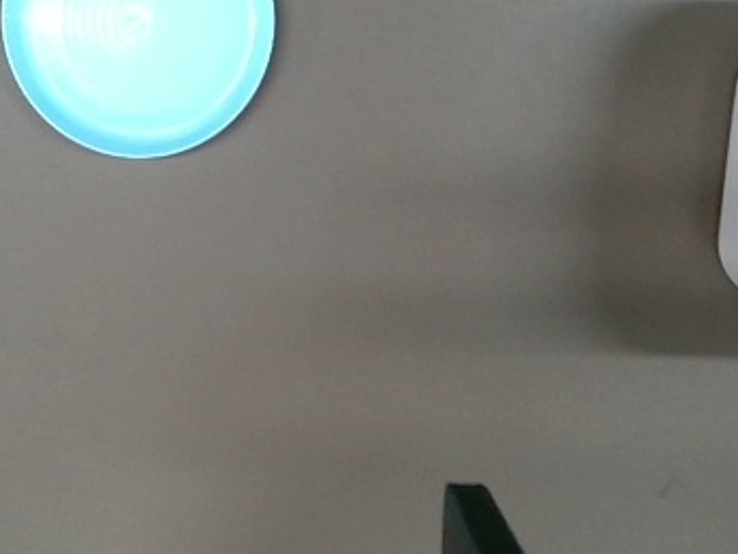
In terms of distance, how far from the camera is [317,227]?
60.2 cm

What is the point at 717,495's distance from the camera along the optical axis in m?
0.695

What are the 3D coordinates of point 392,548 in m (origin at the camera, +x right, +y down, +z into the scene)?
(0.016, 0.210, 0.668)

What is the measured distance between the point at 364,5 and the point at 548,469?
14.79 inches

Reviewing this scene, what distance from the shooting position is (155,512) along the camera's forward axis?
2.082ft

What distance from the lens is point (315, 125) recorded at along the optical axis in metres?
0.585

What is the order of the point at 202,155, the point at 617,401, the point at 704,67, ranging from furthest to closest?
the point at 617,401
the point at 704,67
the point at 202,155

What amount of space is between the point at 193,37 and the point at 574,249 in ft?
1.032

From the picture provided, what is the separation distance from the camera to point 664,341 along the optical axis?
2.161 ft

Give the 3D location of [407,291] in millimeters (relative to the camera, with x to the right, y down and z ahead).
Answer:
(26, 10, 622)

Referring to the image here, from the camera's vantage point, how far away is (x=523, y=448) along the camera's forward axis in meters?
0.663

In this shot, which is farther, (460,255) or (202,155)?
(460,255)

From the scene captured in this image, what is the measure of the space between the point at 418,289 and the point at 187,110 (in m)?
0.213

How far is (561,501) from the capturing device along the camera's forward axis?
0.678m

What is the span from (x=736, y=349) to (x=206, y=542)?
0.428 meters

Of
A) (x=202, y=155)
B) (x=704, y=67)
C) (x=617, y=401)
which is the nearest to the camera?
(x=202, y=155)

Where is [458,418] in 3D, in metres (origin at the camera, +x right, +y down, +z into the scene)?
(0.065, 0.105, 0.651)

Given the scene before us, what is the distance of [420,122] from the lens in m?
0.595

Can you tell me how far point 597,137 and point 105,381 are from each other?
0.401m

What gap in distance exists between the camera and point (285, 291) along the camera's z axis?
1.999 feet

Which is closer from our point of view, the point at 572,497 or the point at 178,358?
the point at 178,358

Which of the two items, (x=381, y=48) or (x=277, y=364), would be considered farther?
(x=277, y=364)

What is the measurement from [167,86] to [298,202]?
0.406 feet
